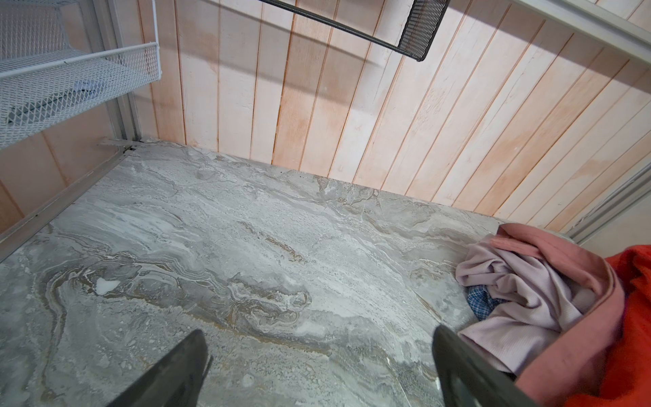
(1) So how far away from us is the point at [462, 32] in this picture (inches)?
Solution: Maybe 15.9in.
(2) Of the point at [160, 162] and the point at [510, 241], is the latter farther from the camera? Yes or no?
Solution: no
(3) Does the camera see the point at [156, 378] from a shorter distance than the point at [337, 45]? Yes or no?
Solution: yes
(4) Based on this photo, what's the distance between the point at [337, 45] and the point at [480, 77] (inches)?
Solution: Around 11.2in.
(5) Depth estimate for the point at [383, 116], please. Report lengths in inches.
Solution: 18.8in from the camera.
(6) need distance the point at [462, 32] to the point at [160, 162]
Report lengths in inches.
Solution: About 22.7in, straight-line.
